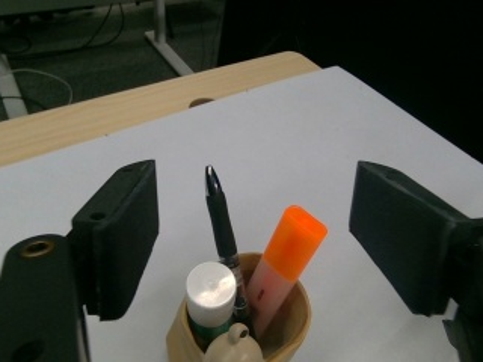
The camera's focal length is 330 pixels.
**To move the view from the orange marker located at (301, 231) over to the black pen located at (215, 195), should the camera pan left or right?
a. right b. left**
b.

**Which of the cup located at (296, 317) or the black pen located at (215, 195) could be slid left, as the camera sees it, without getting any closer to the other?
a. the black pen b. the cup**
a.

